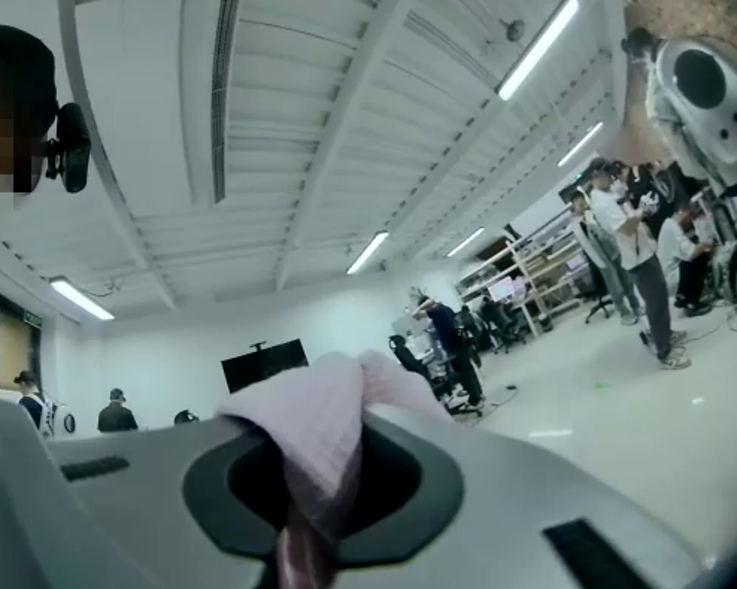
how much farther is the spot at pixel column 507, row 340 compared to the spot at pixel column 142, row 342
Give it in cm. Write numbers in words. One hundred ninety centimetres
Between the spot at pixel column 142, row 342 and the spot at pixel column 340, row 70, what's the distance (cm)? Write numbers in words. Four hundred twenty-four centimetres
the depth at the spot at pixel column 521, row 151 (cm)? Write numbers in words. Two hundred ninety-eight centimetres
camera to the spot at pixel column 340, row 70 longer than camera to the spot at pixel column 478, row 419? Nope
